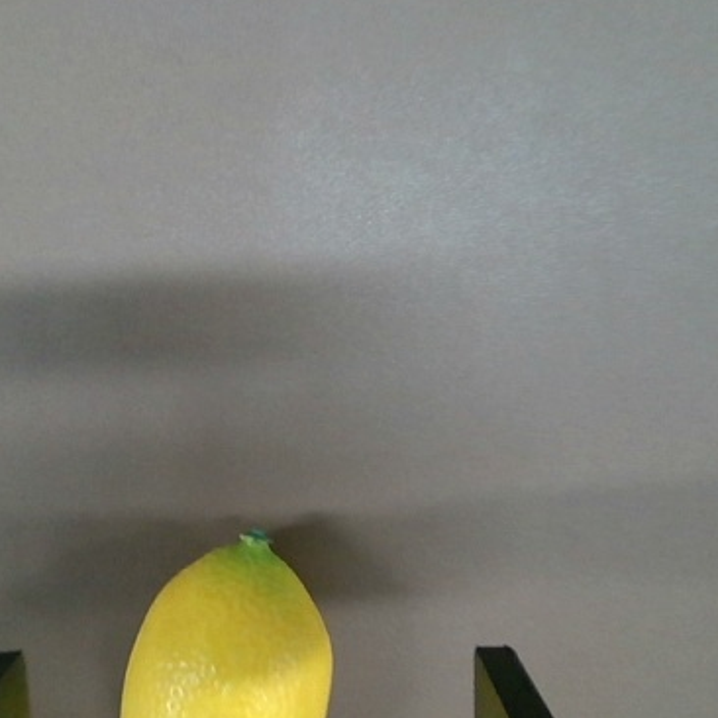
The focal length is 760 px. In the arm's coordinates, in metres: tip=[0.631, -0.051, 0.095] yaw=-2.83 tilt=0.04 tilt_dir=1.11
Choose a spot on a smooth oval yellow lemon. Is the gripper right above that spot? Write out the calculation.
Smooth oval yellow lemon: at (230, 711)
Spot straight below the gripper: (270, 556)
Gap right in the image: about -0.009 m
Gap up in the image: about -0.030 m
Image right, in the arm's axes = (cos(yaw), sin(yaw)) = (cos(-2.83), sin(-2.83)) = (-0.952, -0.307)
Image up, in the arm's axes = (-sin(yaw), cos(yaw)) = (0.307, -0.952)
Move = gap right * image right + gap up * image up = -0.009 * (-0.952, -0.307) + (-0.030) * (0.307, -0.952) = (-0.001, 0.031) m
New position = tip + move = (0.631, -0.051) + (-0.001, 0.031) = (0.630, -0.020) m
Length of the move = sqrt((-0.001)^2 + 0.031^2) = 0.031 m
Lined up (within 0.02 m)? 0.031 >= 0.02, so no
